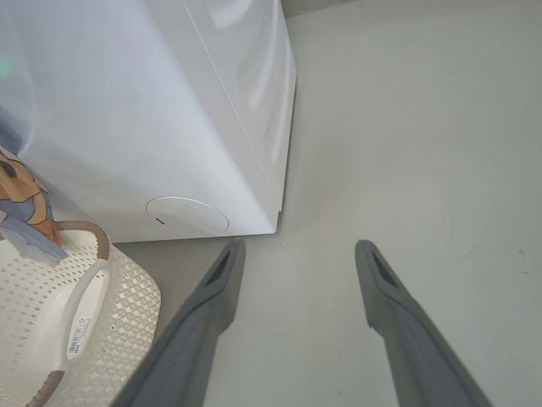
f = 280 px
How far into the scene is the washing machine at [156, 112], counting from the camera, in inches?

That's 9.2 in.

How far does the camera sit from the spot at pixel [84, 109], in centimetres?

I'd estimate 23.7 cm.

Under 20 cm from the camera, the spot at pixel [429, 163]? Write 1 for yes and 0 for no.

0

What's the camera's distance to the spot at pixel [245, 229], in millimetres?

Approximately 392 mm.

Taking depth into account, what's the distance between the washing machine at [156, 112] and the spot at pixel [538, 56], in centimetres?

approx 61.5 cm

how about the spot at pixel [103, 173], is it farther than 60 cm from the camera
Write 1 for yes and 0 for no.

0

